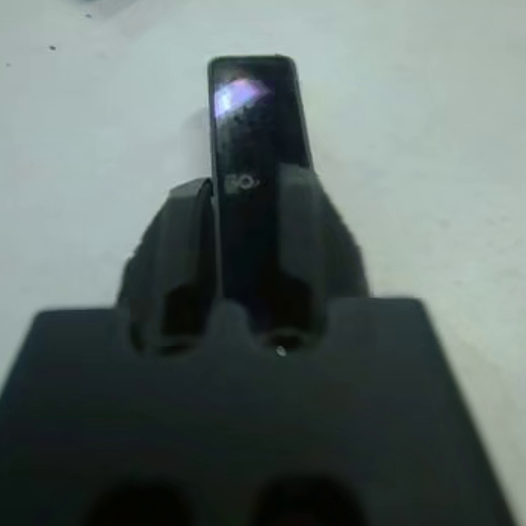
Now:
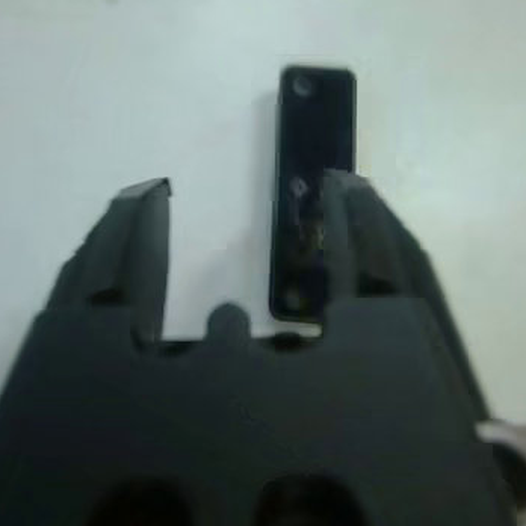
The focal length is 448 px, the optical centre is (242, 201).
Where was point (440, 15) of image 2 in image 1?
[404, 15]
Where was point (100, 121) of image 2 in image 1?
[33, 160]
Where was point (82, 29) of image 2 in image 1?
[22, 77]
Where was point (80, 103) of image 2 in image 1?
[13, 145]
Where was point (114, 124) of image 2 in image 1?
[47, 161]
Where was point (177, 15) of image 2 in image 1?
[121, 52]
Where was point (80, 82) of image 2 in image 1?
[15, 125]
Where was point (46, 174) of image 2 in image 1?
out of view
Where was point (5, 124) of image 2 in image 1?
out of view
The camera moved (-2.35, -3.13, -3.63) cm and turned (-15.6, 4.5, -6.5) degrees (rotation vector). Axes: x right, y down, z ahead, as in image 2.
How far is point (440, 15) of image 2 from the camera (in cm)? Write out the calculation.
In image 1: (404, 15)
Lens distortion: small
Without the rotation = (404, 15) rotated by (15.6, -4.5, 6.5) degrees = (418, -120)
Parallax in y = -120 - 15 = -135 px
Pixels from centre = -120 - 201 = -321 px
Depth = (focal length * move down - pixels from centre * move ahead) / parallax = (448 * (-3.13) - (-321) * (-3.63)) / (-135) = (-1402.24 - 1165.23) / (-135) = -2567.47 / (-135) = 19.0 cm
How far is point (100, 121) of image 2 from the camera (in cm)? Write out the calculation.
In image 1: (33, 160)
Lens distortion: small
Without the rotation = (33, 160) rotated by (15.6, -4.5, 6.5) degrees = (-15, -3)
Parallax in y = -3 - 121 = -124 px
Pixels from centre = -3 - 201 = -204 px
Depth = (focal length * move down - pixels from centre * move ahead) / parallax = (448 * (-3.13) - (-204) * (-3.63)) / (-124) = (-1402.24 - 740.52) / (-124) = -2142.76 / (-124) = 17.3 cm
